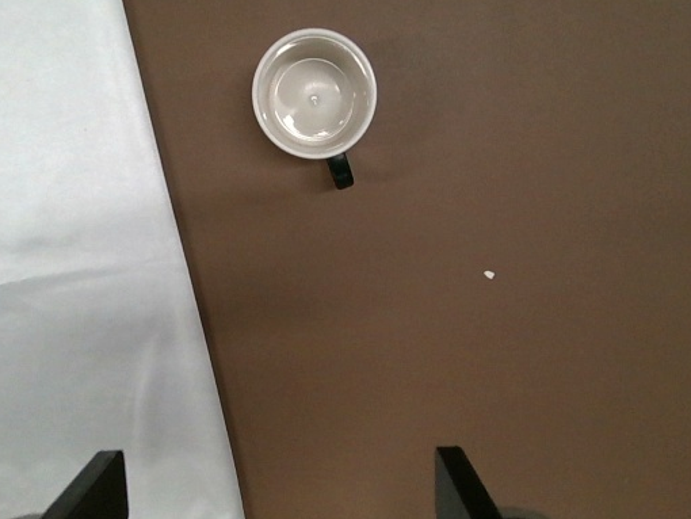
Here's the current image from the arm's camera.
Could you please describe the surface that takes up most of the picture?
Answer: A plain brown surface
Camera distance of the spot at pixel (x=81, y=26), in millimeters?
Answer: approximately 449 millimeters
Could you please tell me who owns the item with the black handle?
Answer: The photo can't show that.
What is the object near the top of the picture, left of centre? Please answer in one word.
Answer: Mug
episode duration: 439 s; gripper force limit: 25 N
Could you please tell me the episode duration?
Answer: 439 s
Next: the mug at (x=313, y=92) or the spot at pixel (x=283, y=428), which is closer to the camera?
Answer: the mug at (x=313, y=92)
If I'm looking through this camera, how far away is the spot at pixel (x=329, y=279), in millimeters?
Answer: approximately 521 millimeters
